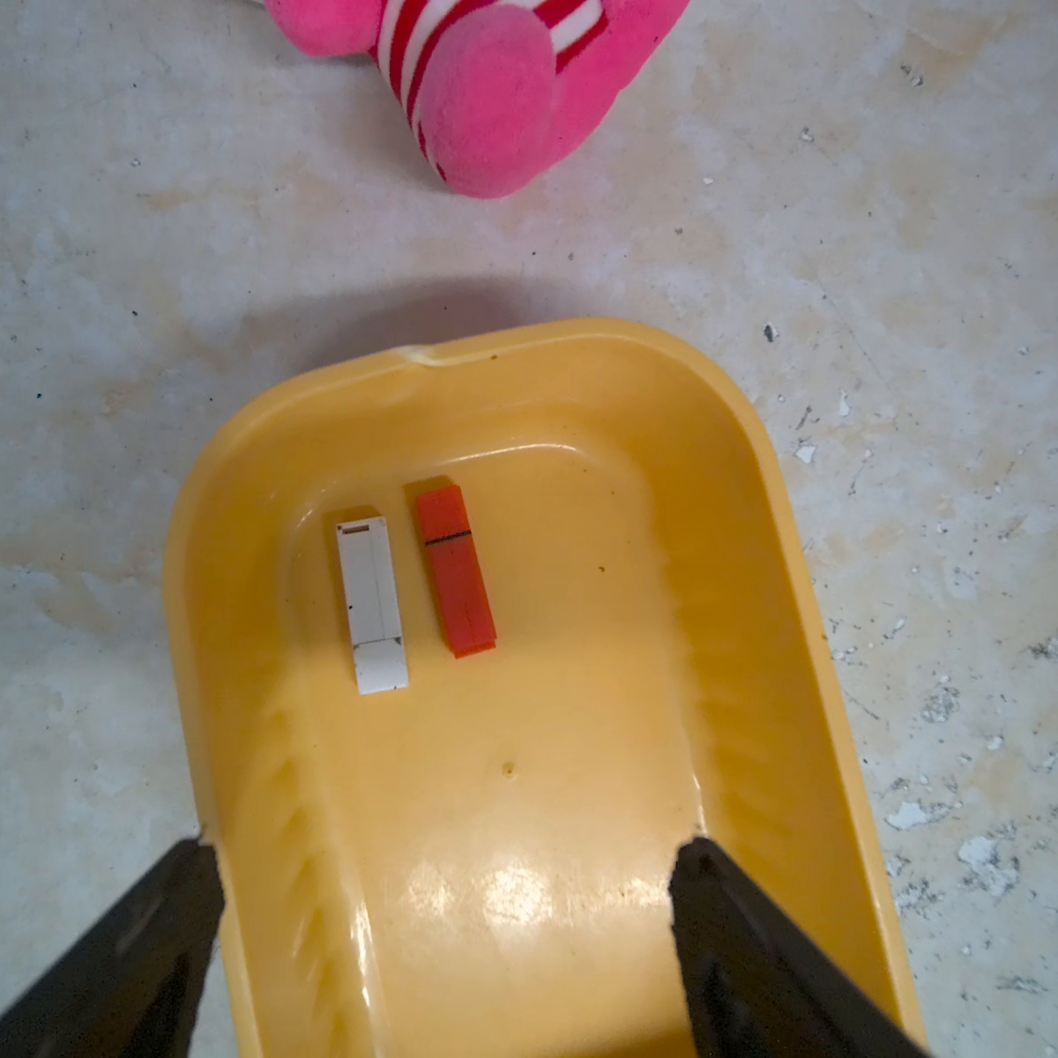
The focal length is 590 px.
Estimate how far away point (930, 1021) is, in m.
0.209
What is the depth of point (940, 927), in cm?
21.2
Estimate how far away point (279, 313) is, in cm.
22.2
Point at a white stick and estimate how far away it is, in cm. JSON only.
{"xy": [372, 606], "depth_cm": 20.2}
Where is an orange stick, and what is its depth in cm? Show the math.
Position in the image: (458, 573)
Edges: (435, 489), (475, 653)
Size in the image = √((475 − 435)² + (653 − 489)²) = 169 px
Physical size ≈ 5.5 cm
Depth = focal length × physical size ÷ size in the image = 590 × 5.5 ÷ 169 = 19.2 cm
